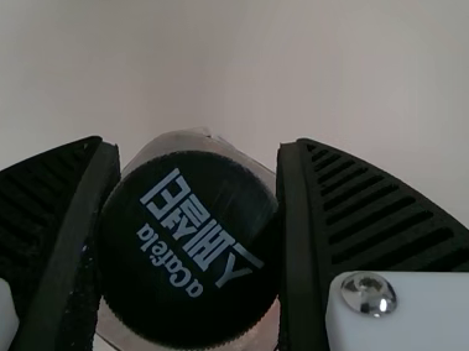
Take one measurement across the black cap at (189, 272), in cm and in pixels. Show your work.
Physical size ≈ 3.9 cm
Endpoints: (189, 151), (189, 347)
Size in pixels = 347 - 151 = 196 px
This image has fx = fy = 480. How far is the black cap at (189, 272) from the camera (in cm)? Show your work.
Depth = focal length * physical size / size in pixels = 480 * 3.9 / 196 = 9.6 cm
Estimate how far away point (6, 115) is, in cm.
34.5
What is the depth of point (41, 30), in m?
0.372
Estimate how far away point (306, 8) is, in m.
0.389
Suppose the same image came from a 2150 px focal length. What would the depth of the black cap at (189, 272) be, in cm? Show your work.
Depth = focal length * physical size / size in pixels = 2150 * 3.9 / 196 = 42.8 cm
